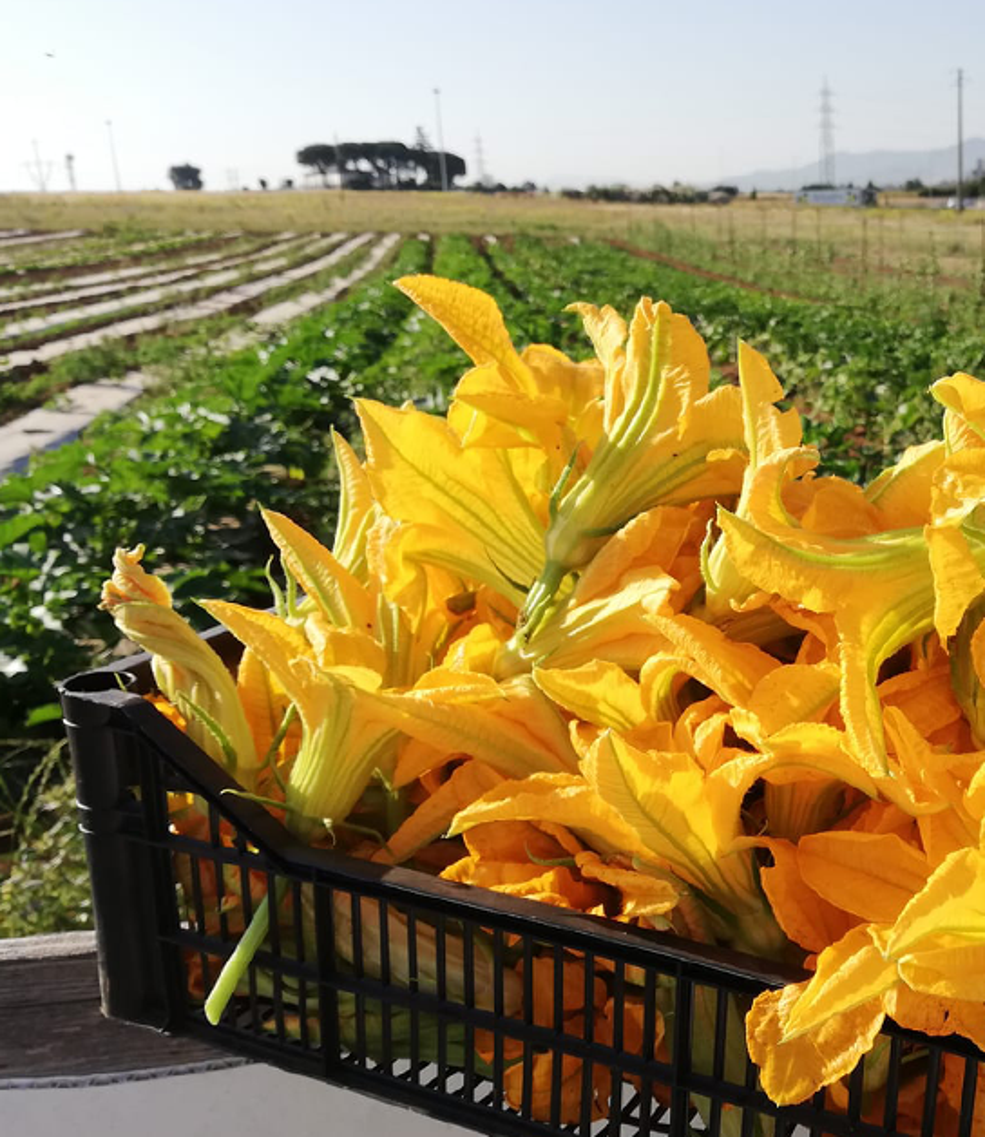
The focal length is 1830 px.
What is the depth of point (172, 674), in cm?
67.9
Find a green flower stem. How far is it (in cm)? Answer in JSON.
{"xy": [243, 955], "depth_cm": 64.2}
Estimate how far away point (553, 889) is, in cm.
62.1
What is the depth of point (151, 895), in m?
0.684
